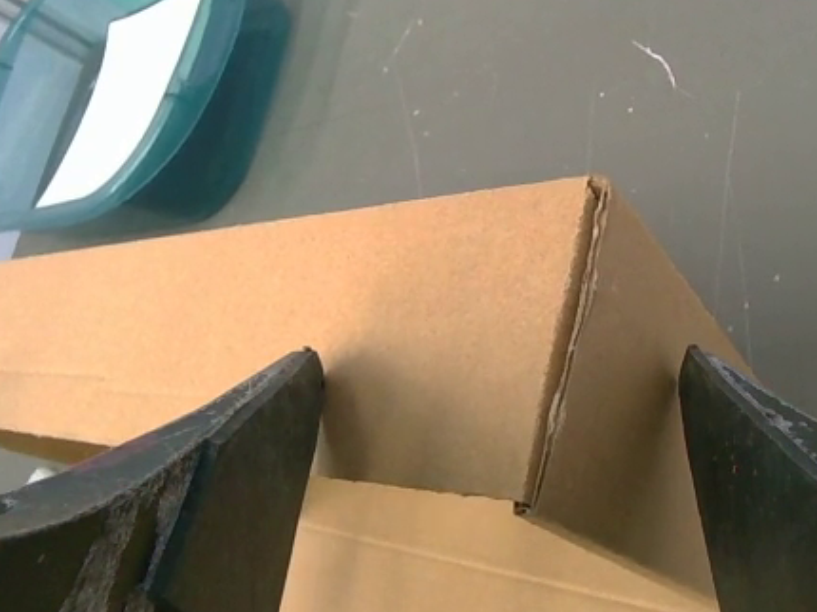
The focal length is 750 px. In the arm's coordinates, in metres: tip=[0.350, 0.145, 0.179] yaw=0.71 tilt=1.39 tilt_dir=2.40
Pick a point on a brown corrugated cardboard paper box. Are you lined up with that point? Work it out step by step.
Brown corrugated cardboard paper box: at (498, 335)
Where the gripper would land if it went straight down: (503, 367)
Gap right in the picture ≈ 0.010 m
Gap up in the picture ≈ -0.001 m
Picture right, in the arm's axes = (cos(yaw), sin(yaw)) = (cos(0.71), sin(0.71)) = (0.758, 0.652)
Picture up, in the arm's axes = (-sin(yaw), cos(yaw)) = (-0.652, 0.758)
Move = gap right × picture right + gap up × picture up = 0.010 × (0.758, 0.652) + (-0.001) × (-0.652, 0.758) = (0.008, 0.006) m
Goal = tip + move = (0.350, 0.145) + (0.008, 0.006) = (0.358, 0.151) m
Length of the move = √(0.008² + 0.006²) = 0.010 m
Lined up (within 0.02 m)? 0.010 < 0.02, so yes
